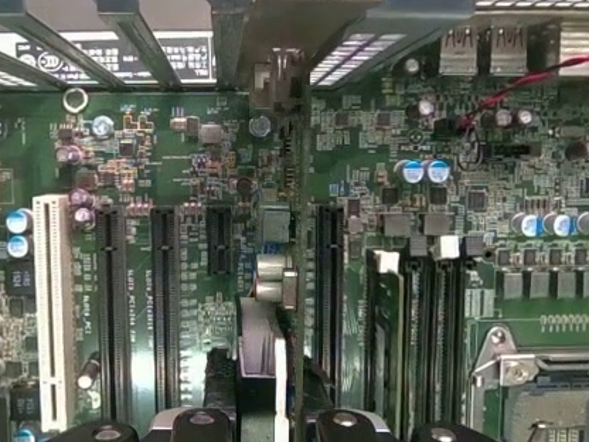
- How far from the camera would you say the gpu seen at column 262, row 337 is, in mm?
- 140 mm.
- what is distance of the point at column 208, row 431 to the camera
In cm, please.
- 10.2 cm.
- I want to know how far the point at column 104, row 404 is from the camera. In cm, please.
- 20.8 cm.
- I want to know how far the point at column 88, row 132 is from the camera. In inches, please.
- 7.9 in.
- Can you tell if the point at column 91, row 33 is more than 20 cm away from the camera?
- No.
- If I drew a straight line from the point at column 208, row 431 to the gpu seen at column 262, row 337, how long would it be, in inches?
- 1.6 in.
